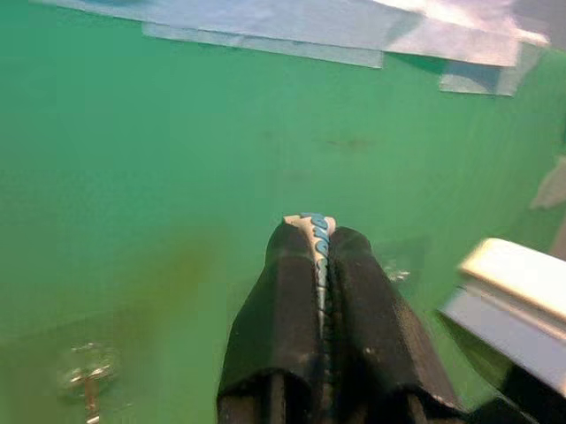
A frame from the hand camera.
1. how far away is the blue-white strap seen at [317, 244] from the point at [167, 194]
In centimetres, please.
8.5 centimeters
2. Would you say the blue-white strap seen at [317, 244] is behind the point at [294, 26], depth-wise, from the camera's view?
No
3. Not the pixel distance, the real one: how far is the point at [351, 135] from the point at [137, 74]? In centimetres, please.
My estimate is 10.3 centimeters.
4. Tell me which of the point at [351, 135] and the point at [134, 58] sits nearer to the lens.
Looks like the point at [134, 58].
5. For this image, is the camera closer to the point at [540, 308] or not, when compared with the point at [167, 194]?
Yes
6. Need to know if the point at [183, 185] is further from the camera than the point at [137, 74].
Yes
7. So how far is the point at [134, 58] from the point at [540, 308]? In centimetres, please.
About 13.9 centimeters.
